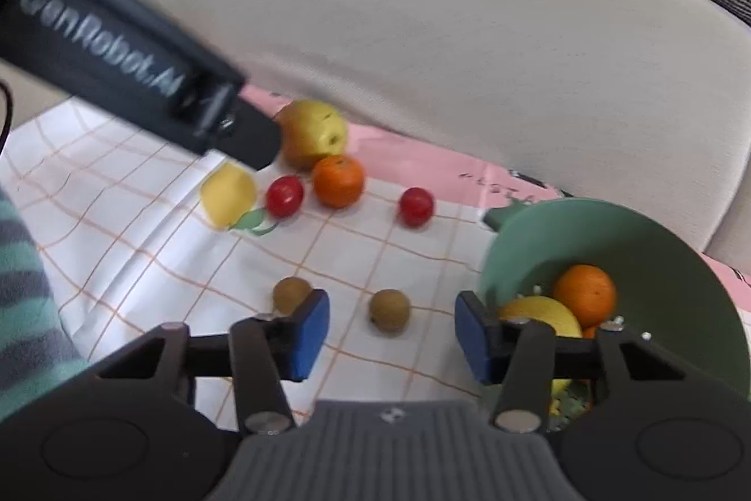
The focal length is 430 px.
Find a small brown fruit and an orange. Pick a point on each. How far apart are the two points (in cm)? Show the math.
Small brown fruit: pixel (389, 307), depth ≈ 26.9 cm
Orange: pixel (585, 289), depth ≈ 28.0 cm
Difference in the image plane ≈ 14.0 cm
Depth difference = 28.0 - 26.9 = 1.1 cm
Total distance = √(difference in the image plane² + depth difference²) = √(14.0² + 1.1²) = 14.0 cm
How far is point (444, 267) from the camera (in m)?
0.32
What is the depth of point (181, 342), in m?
0.08
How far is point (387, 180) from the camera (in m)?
0.39
